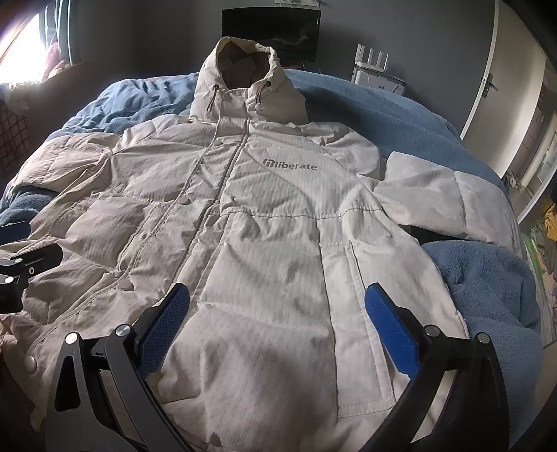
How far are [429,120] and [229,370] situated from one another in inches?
30.48

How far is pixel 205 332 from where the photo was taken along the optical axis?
132mm

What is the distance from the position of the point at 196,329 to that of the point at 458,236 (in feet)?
0.97

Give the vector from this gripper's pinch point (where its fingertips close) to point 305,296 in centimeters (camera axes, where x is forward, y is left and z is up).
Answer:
(4.2, -2.1, -2.2)

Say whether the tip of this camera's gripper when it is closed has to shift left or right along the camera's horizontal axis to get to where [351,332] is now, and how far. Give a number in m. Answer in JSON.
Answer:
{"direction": "right", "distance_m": 0.052}

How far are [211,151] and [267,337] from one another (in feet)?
1.00

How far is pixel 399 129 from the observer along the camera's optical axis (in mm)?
391

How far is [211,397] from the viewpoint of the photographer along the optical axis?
8.8 cm

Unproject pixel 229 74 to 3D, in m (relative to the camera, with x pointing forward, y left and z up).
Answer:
(0.428, 0.121, 0.382)

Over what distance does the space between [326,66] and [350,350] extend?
5.790 ft

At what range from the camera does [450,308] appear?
0.12m

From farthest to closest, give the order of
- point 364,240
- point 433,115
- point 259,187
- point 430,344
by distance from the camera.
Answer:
point 433,115
point 259,187
point 364,240
point 430,344

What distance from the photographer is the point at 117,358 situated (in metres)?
0.04

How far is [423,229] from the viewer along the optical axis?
0.22 meters

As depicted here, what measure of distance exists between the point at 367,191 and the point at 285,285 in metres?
0.16

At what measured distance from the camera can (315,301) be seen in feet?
0.55

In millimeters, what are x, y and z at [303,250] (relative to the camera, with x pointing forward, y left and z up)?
(217, -26, -24)

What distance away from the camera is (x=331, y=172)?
295mm

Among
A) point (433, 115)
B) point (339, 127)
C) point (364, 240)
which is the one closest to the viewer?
point (364, 240)

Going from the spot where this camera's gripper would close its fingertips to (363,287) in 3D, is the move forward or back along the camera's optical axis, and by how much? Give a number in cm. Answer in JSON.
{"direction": "forward", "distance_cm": 3.5}

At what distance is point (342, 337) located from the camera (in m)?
0.14

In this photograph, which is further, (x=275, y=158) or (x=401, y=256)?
(x=275, y=158)

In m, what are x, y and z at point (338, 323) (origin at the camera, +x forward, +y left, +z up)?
(0.147, -0.046, -0.073)

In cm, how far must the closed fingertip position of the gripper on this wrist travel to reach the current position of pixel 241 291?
5.5

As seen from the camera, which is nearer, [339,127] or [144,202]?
[144,202]
